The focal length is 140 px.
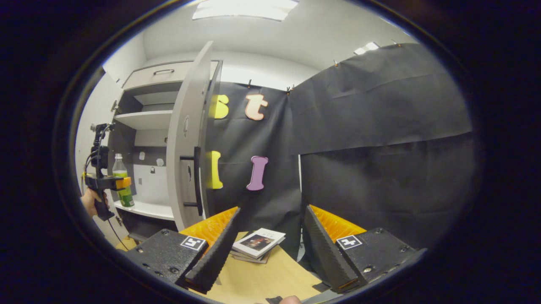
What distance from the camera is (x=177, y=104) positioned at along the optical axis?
17.5 centimetres

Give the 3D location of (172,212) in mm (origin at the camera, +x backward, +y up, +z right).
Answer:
(-158, -108, -163)

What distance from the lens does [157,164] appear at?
1.740 feet

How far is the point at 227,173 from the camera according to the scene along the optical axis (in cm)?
93.7

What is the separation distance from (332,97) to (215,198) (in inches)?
44.13

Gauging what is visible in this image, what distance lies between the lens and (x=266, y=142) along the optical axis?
1.07 m

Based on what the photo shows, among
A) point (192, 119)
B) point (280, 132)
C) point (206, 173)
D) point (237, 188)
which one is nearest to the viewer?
point (192, 119)

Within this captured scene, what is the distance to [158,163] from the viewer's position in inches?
21.01

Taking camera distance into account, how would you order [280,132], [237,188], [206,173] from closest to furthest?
[206,173]
[237,188]
[280,132]

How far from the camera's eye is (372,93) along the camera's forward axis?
471mm

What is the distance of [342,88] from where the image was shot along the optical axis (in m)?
0.64

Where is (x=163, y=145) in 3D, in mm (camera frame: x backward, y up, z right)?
(-552, 58, -579)

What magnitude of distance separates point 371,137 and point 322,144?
33.1cm

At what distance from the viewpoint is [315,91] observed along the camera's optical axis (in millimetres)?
863

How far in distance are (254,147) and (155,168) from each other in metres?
0.72

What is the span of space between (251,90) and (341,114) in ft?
2.74

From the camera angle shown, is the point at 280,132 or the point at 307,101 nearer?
the point at 307,101

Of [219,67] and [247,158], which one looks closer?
[219,67]

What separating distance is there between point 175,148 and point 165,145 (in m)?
0.56

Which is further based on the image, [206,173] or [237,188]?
[237,188]

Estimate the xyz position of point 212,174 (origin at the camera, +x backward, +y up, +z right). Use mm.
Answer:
(-890, -155, -415)

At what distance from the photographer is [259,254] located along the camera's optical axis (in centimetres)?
45.6

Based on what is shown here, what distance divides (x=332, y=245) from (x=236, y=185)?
3.123 feet
